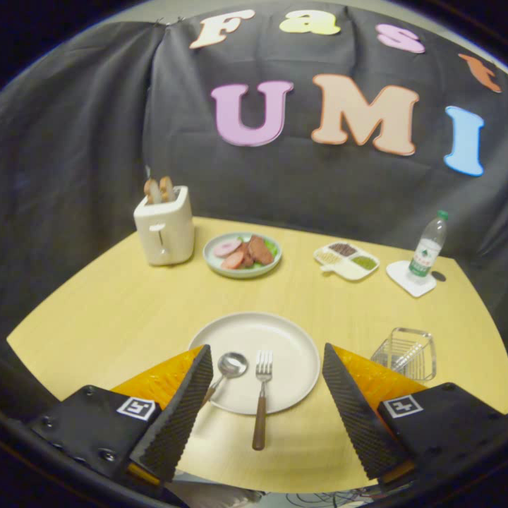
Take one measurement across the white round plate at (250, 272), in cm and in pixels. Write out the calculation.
Physical span ≈ 21.5 cm
Edge pixels: (203, 255), (281, 255)
Span in the image = 281 - 203 = 78 px
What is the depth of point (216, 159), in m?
0.800
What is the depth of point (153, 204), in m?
0.548
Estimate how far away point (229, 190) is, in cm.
86.9
